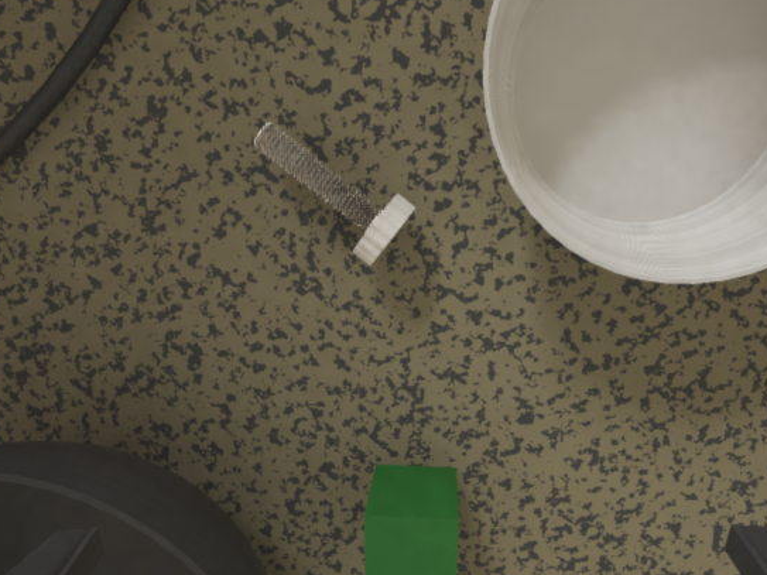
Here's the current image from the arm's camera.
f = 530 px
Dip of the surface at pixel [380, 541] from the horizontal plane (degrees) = 0 deg
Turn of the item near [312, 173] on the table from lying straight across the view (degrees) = 38 deg
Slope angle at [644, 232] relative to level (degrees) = 73 deg
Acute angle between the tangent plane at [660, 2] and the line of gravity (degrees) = 90 deg
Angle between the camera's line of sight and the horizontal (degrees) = 76 deg
